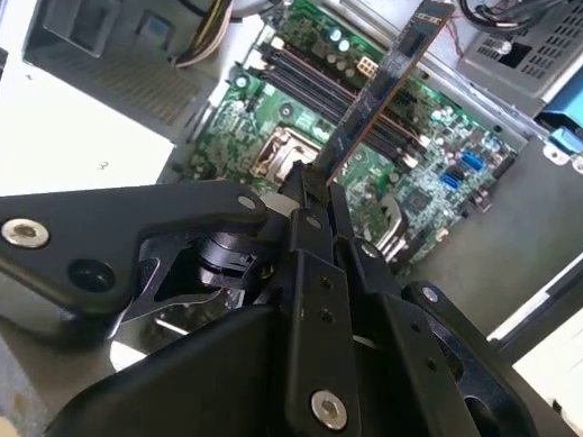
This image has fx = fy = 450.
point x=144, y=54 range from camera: 33.1 cm
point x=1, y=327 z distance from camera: 6.5 cm
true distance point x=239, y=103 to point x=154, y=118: 12.1 cm
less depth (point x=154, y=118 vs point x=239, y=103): point x=154, y=118
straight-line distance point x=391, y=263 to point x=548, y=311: 17.5 cm
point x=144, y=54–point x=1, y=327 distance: 30.8 cm
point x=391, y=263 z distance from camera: 43.7 cm
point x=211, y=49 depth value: 34.1 cm
